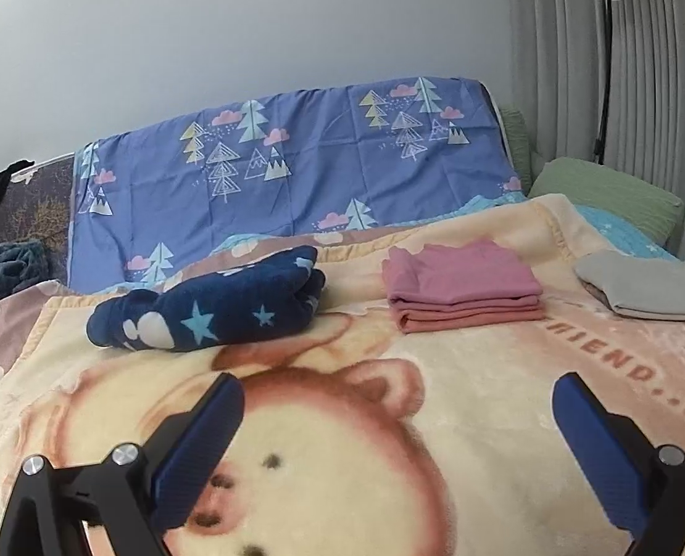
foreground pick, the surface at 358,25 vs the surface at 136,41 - the surface at 136,41
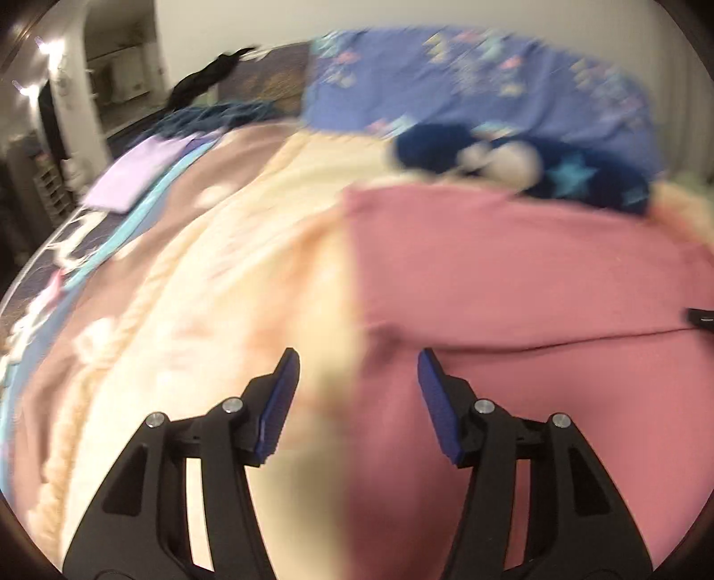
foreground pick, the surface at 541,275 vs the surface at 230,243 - the surface at 541,275
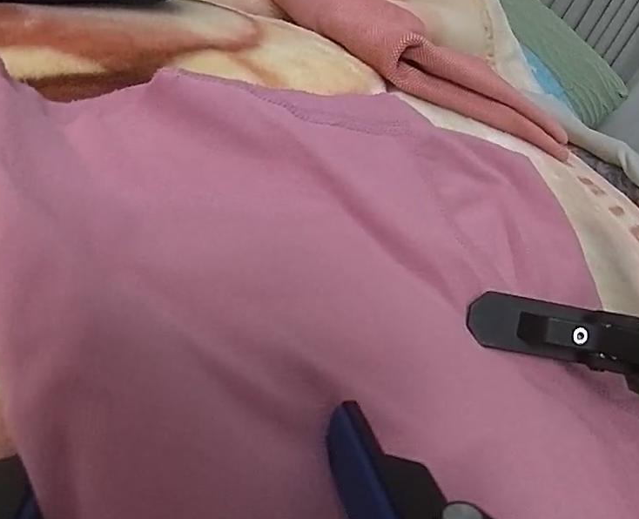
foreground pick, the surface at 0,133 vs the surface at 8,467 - the surface at 8,467
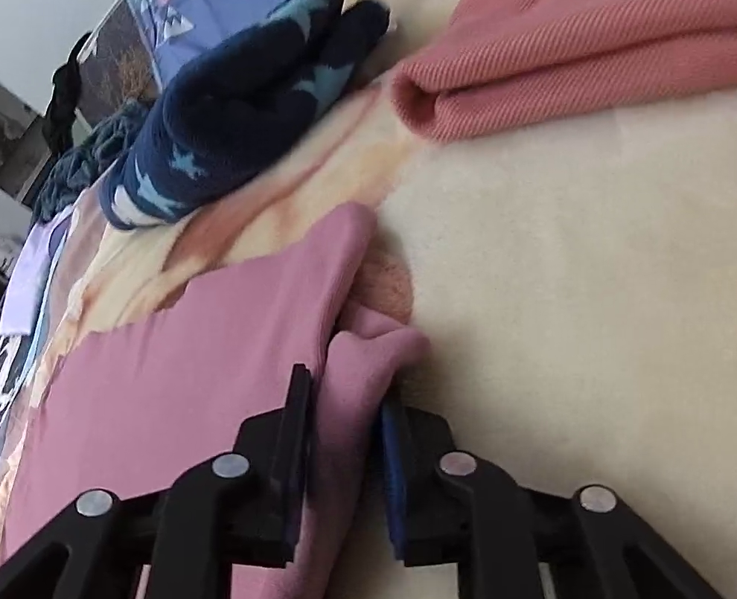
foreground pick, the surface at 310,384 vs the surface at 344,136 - the surface at 310,384
